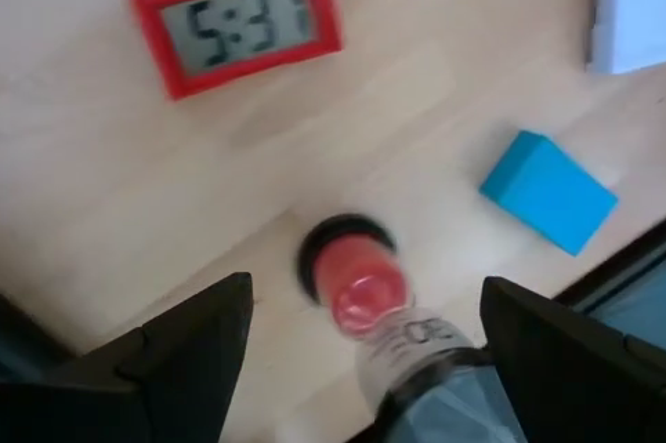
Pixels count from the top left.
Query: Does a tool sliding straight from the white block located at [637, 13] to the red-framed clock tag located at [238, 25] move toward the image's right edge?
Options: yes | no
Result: no
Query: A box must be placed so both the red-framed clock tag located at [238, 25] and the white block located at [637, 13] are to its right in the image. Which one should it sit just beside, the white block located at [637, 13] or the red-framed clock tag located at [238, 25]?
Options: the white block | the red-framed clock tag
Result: the red-framed clock tag
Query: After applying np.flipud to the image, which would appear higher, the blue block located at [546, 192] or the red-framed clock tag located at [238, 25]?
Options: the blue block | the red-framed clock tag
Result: the blue block
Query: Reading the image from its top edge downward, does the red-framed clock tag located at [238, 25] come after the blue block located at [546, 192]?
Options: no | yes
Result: no
